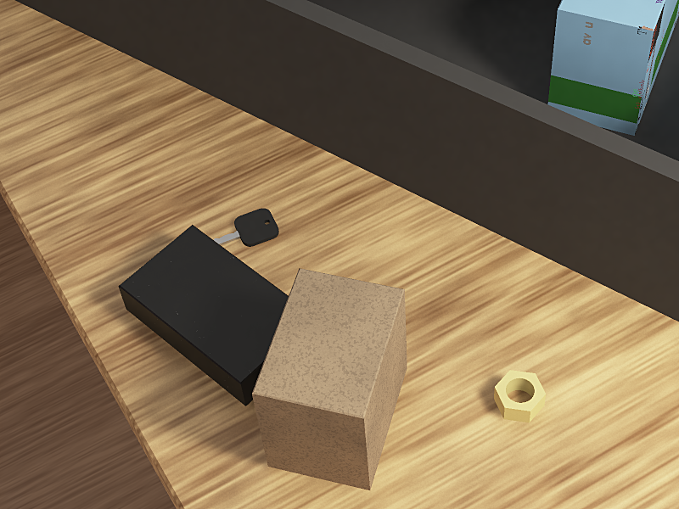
In this image, the depth of the nut seen at (523, 384) is roughly 75.8cm.
The estimated depth of the key seen at (253, 228) from the camera is 84.5cm.
Depth-wise, of the box seen at (332, 378) and point (507, 8), the nearer is the box seen at (332, 378).
From the lens, point (225, 301) is about 78.2cm away.
Point (6, 346) appears at a camera distance of 179.6cm.
The depth of point (400, 284) is 81.4cm.
